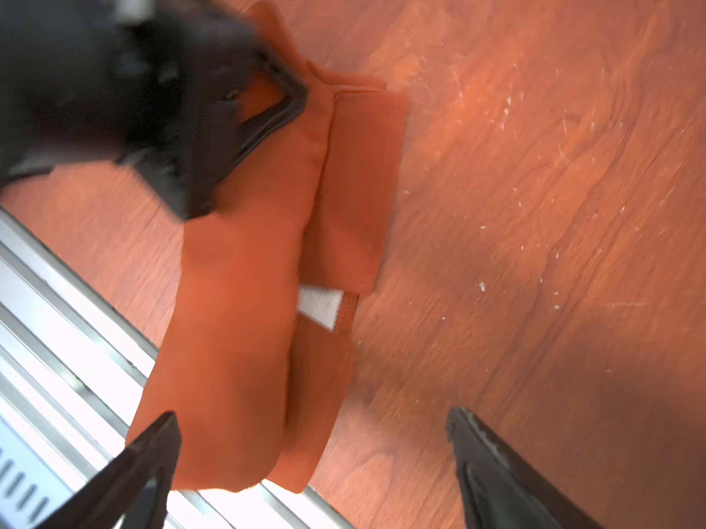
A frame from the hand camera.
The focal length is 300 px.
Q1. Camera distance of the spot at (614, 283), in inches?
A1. 8.5 in

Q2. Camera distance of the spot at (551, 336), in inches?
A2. 8.2 in

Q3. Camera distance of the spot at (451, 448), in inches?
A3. 7.6 in

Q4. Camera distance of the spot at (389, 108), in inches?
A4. 8.4 in

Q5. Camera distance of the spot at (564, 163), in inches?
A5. 8.7 in

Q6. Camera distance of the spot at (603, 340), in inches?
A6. 8.3 in

